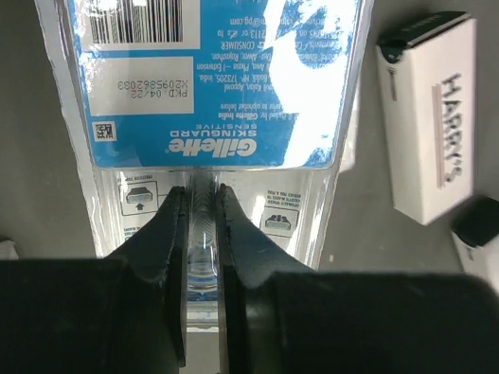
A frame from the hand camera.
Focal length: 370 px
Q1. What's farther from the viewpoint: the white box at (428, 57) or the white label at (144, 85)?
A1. the white box

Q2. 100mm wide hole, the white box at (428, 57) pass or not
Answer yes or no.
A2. yes

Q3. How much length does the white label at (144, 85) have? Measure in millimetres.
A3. 31mm

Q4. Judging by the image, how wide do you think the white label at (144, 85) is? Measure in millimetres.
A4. 17mm

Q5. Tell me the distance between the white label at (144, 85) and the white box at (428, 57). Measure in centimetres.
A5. 22.9cm

